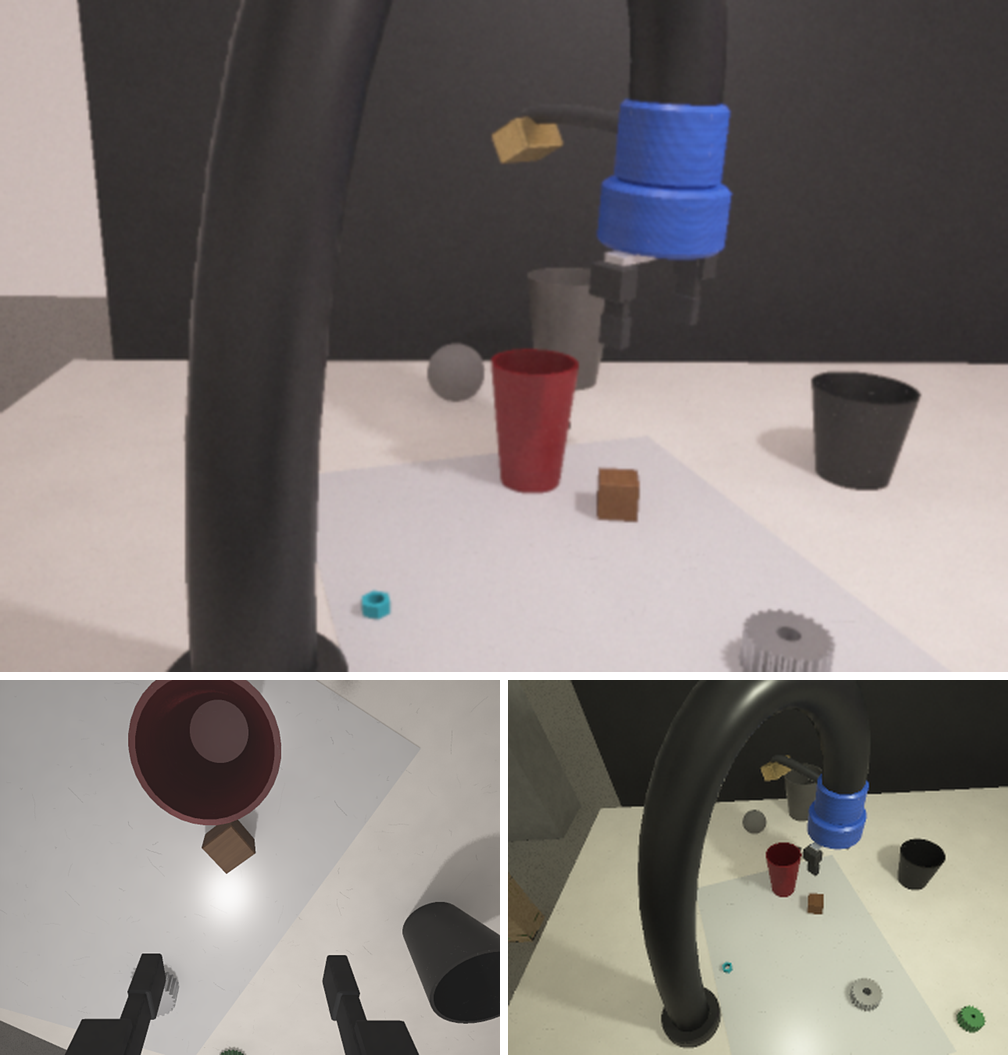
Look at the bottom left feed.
depth reading for the block at pixel [229, 844] - 23.8 centimetres
distance from camera to the cup at pixel [205, 748] - 23.0 centimetres
pixel [126, 738] camera depth - 22.9 centimetres
